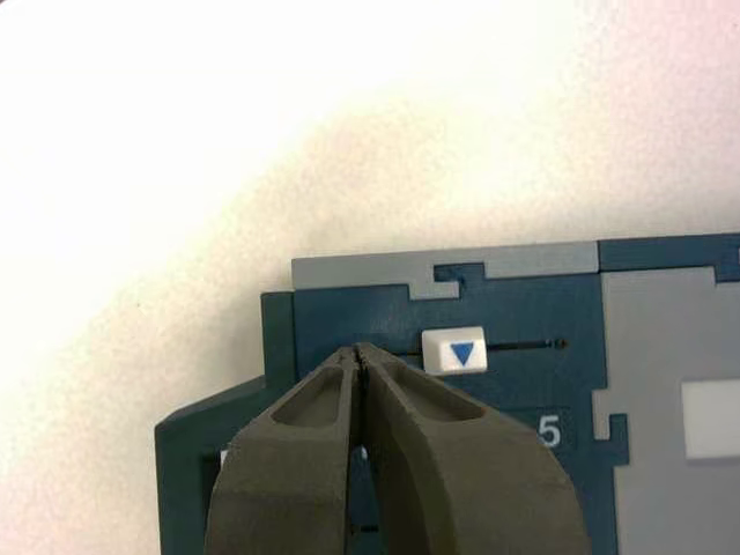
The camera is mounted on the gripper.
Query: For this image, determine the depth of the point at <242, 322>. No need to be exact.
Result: 24 cm
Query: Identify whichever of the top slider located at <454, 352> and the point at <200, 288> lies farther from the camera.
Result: The point at <200, 288>
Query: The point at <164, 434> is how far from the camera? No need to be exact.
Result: 15 cm
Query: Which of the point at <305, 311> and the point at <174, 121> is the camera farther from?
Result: The point at <174, 121>
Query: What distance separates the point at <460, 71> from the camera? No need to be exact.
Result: 25 cm
